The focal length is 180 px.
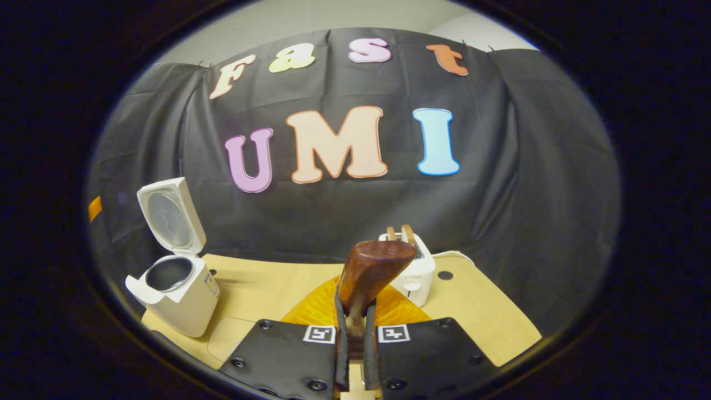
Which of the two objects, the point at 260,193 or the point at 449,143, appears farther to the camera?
the point at 260,193

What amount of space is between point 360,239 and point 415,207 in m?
0.249

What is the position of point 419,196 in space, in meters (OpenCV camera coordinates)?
(0.226, -0.031, 0.609)

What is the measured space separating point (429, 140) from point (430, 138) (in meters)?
0.011

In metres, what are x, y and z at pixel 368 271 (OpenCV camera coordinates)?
(0.005, 0.034, 0.074)

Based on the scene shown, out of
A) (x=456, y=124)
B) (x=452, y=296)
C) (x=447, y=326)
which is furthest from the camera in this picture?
(x=456, y=124)

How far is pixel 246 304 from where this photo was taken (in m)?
0.349

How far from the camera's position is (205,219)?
0.670m

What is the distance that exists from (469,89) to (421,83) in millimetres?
239

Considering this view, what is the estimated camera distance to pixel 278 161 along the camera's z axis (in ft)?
2.003

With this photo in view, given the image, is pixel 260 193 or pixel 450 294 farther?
pixel 260 193

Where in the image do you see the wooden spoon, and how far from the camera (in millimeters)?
(369, 275), 75 millimeters

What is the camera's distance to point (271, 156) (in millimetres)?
607

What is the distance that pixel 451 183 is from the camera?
1.901ft

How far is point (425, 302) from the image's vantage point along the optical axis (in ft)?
1.228

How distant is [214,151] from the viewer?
59.8 centimetres

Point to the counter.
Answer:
[489, 311]

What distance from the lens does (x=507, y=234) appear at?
0.554m

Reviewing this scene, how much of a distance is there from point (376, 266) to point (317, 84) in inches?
29.82
